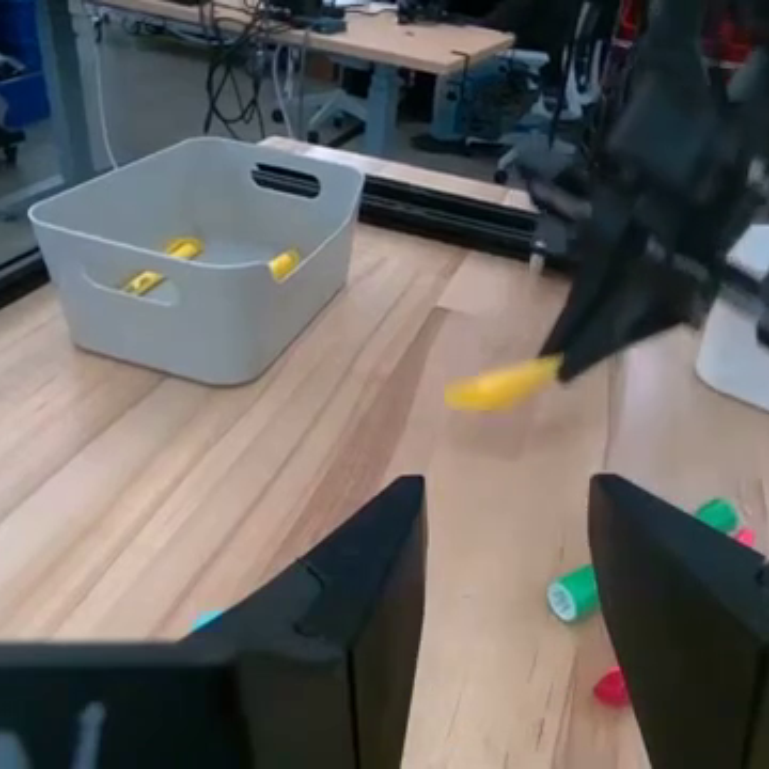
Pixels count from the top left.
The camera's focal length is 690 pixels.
Suppose a caption reads 'the thick yellow plastic marker near <537, 370> appears on the right side of the yellow highlighter near <142, 280>'. Is the caption correct?
Yes
After spinning the image a half circle, would the thick yellow plastic marker near <537, 370> lie right or left of centre?
Left
